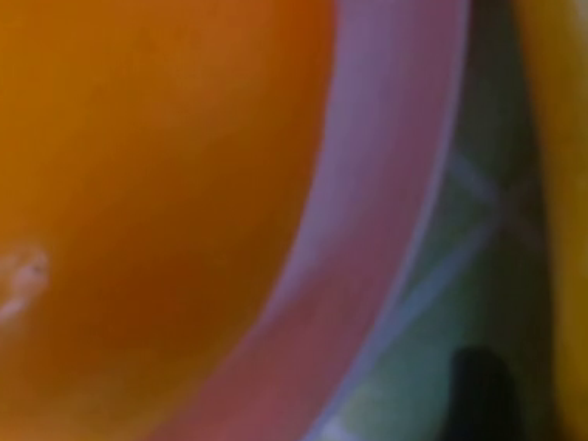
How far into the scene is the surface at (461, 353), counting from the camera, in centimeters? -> It's 11.3 cm away.
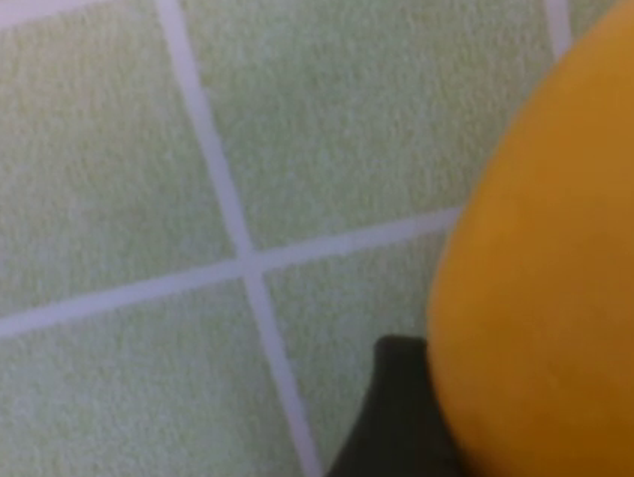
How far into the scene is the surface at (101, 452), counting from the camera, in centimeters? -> It's 13.2 cm away.
